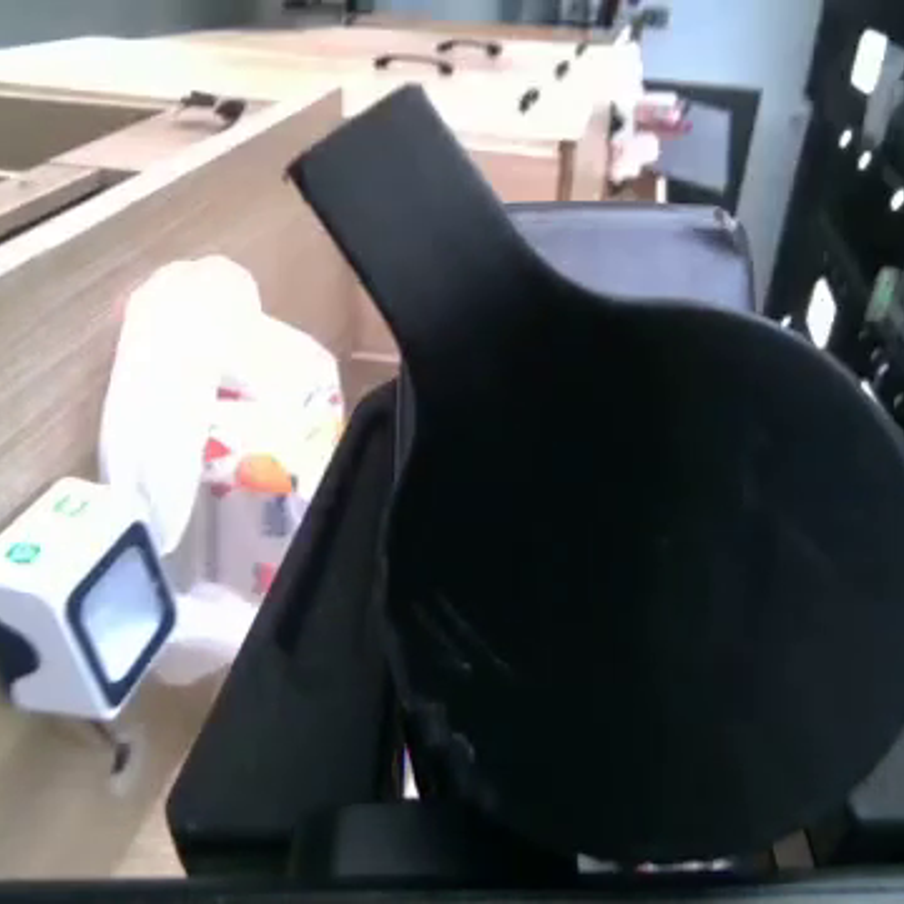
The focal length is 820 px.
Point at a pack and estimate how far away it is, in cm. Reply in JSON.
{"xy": [262, 433], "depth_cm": 58.4}
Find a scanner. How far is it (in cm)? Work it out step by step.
Pixel: (71, 603)
Edge pixels: (34, 502), (115, 714)
Apparent span = √((115 − 34)² + (714 − 502)²) = 227 px
Real span ≈ 13.3 cm
Distance from the camera = focal length × real span / apparent span = 820 × 13.3 / 227 = 48.0 cm
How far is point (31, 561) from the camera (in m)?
0.44
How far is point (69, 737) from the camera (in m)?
0.57
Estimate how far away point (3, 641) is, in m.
0.46
